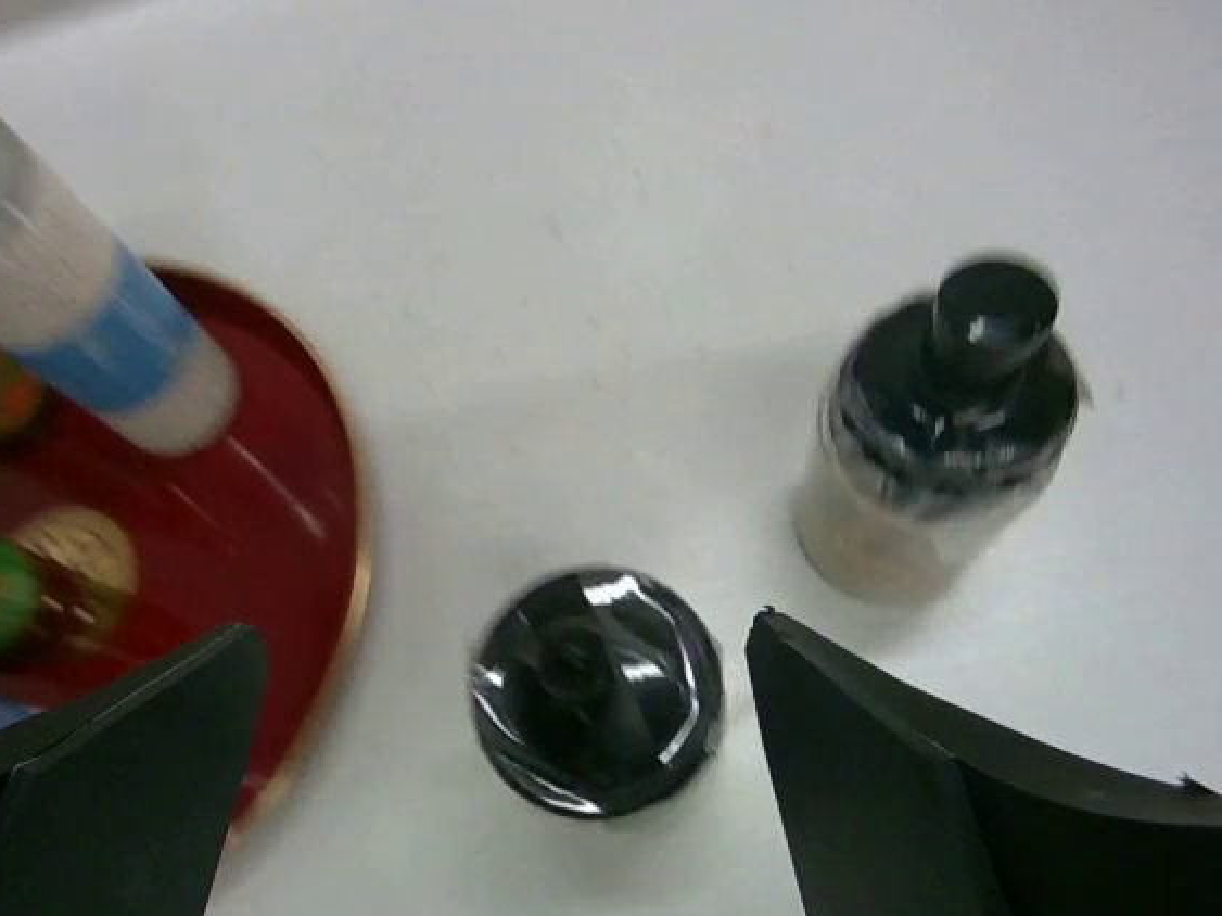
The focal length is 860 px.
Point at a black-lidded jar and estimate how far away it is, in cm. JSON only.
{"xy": [949, 406], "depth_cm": 21.2}
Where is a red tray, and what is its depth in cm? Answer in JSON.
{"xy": [250, 526], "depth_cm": 36.0}
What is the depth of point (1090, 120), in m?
0.364
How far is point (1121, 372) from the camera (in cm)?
32.3
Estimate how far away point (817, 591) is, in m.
0.316
